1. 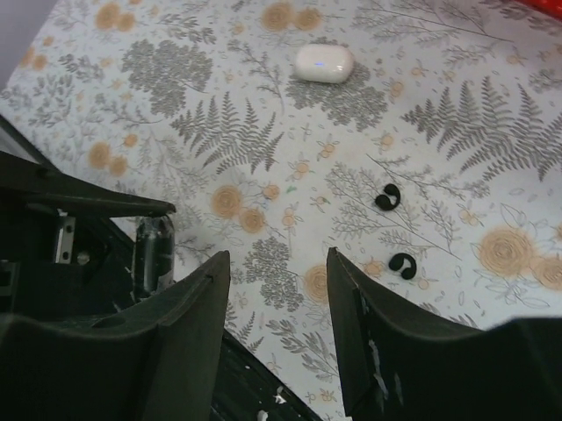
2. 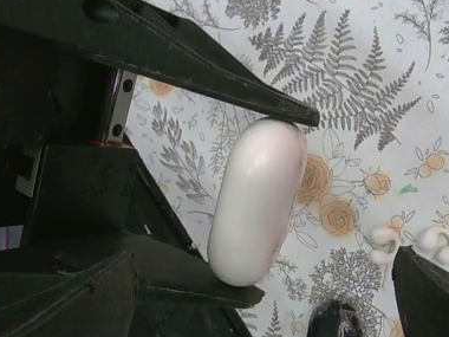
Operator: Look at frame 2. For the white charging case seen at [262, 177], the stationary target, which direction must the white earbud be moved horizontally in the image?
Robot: left
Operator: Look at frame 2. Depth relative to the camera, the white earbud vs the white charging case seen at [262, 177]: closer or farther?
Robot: farther
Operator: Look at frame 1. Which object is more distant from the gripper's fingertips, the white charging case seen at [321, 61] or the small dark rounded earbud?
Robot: white charging case
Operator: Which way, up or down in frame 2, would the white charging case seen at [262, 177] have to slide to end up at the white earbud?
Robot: down
